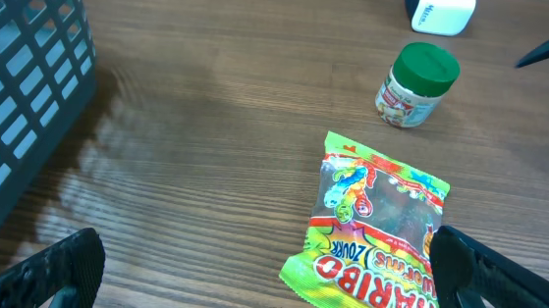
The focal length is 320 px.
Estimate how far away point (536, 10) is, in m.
0.607
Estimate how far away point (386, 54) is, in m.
0.482
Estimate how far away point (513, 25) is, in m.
0.568
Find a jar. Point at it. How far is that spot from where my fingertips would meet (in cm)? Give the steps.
Where the fingertips would meet: pixel (265, 244), depth ≈ 9.5 cm
Jar: pixel (423, 73), depth ≈ 33.7 cm
Forward = object depth - fingertip depth = 33.7 - 9.5 = 24.2 cm
Right of the fingertips ≈ 16.5 cm
Down from the fingertips ≈ -9.6 cm
Total distance = sqrt(forward^2 + right^2 + down^2) = sqrt(24.2^2 + 16.5^2 + (-9.6)^2) = 30.8 cm
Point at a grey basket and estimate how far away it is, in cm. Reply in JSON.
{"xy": [25, 51], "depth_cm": 25.4}
